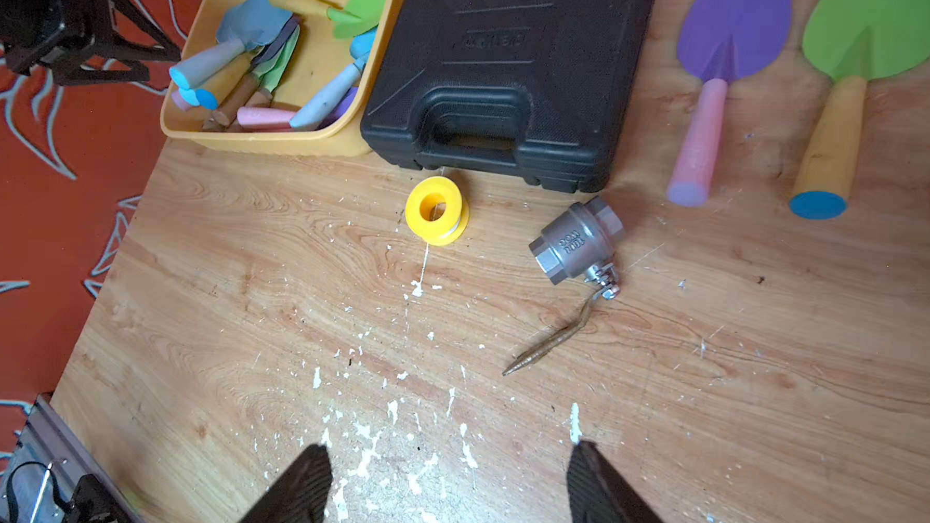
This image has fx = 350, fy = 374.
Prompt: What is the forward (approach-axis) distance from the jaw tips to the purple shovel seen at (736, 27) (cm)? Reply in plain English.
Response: In the gripper's forward direction, the gap from the tips to the purple shovel seen at (736, 27) measures 27.4 centimetres.

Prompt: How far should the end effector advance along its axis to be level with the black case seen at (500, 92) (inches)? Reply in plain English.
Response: The axial distance from the jaws to the black case seen at (500, 92) is 10.0 inches.

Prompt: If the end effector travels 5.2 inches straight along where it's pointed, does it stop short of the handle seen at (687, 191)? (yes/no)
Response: yes

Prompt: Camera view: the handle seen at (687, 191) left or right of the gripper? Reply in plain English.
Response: The lateral correction needed for the handle seen at (687, 191) is to the right.

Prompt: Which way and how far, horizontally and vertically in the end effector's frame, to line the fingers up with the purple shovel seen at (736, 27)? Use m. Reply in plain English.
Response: To center the purple shovel seen at (736, 27) on the tool axis, the gripper moves 0.231 metres right and 0.121 metres up.

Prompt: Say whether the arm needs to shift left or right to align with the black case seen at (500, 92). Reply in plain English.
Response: With respect to the fingers, the black case seen at (500, 92) is located on the right.

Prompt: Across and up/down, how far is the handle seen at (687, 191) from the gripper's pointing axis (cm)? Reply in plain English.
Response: The in-plane displacement from the gripper axis to the handle seen at (687, 191) amounts to 16.3 centimetres right and 2.1 centimetres up.

